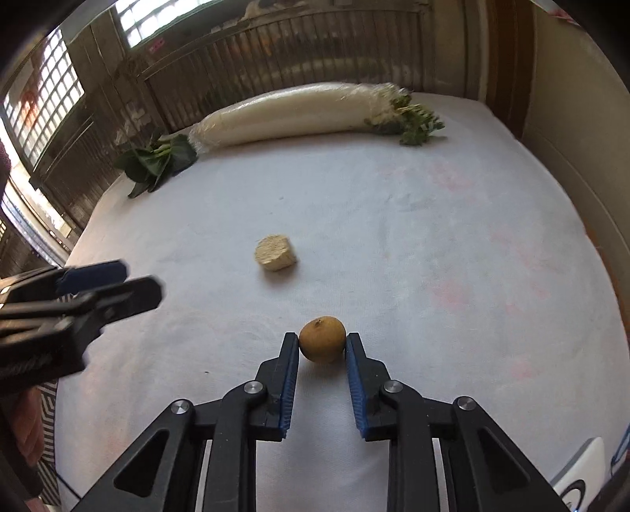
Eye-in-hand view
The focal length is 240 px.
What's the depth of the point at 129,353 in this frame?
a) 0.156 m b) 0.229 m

a

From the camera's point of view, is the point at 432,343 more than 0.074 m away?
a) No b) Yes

b

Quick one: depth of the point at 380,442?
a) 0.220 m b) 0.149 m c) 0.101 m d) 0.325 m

c

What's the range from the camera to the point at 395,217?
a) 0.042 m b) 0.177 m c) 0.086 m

b

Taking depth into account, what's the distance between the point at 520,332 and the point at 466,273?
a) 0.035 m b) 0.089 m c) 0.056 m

c

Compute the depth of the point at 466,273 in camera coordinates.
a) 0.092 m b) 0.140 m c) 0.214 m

b

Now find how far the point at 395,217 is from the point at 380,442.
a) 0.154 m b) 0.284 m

a

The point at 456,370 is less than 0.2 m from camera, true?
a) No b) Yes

b

